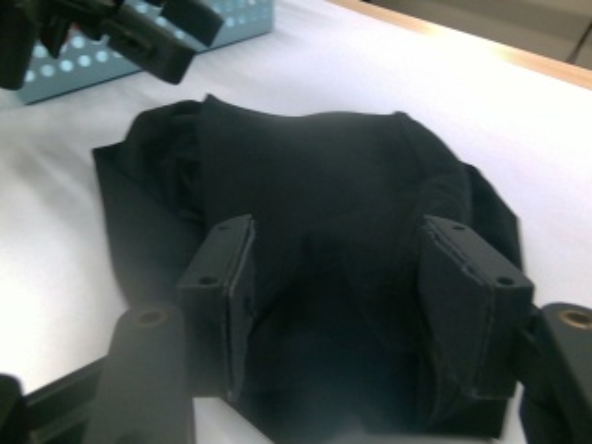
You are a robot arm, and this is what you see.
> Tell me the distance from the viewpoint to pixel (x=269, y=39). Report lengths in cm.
43.6
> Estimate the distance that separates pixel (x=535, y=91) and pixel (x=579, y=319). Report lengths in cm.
34.8
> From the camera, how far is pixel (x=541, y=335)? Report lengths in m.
0.065
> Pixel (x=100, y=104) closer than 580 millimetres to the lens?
Yes.
